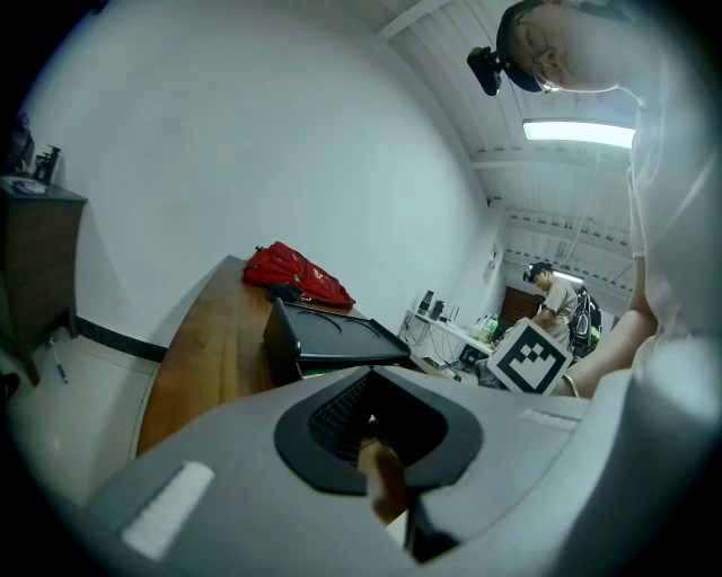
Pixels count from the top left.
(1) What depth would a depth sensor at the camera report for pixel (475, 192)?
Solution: about 6.2 ft
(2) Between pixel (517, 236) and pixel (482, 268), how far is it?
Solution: about 6.1 ft
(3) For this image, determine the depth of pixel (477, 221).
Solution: about 7.0 ft
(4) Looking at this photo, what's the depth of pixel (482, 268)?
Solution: about 7.2 ft
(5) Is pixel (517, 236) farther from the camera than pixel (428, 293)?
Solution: yep
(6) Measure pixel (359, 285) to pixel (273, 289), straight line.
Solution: about 2.6 ft
